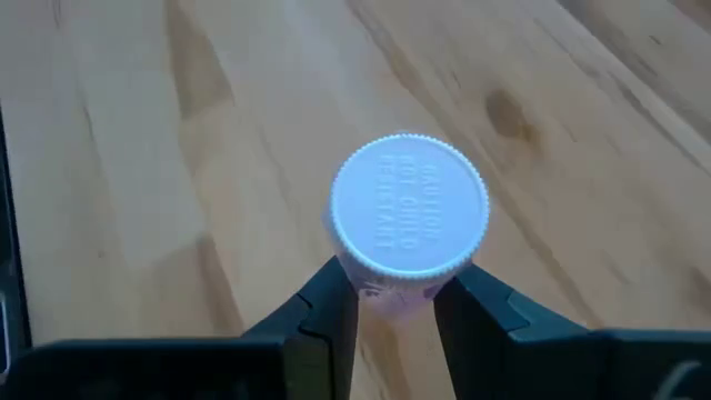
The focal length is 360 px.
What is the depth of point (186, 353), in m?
0.035
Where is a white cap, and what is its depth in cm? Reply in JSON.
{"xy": [408, 207], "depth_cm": 6.0}
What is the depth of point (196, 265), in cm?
16.9
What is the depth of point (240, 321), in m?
0.158
